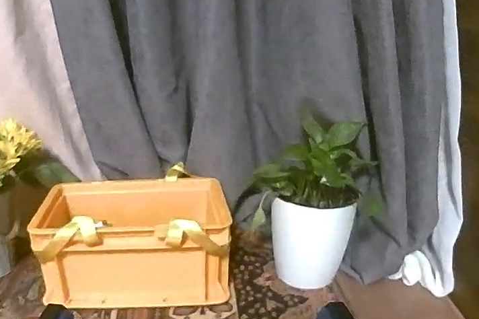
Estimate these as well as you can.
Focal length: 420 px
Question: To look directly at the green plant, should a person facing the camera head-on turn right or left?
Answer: left

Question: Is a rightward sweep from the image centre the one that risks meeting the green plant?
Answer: yes

